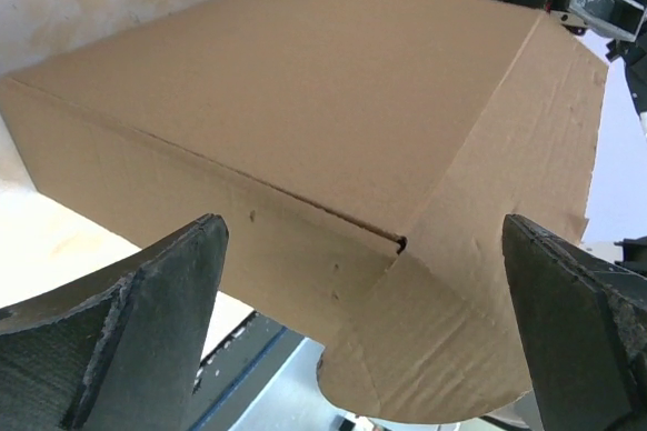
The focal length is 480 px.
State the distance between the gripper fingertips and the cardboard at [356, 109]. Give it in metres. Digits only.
0.06
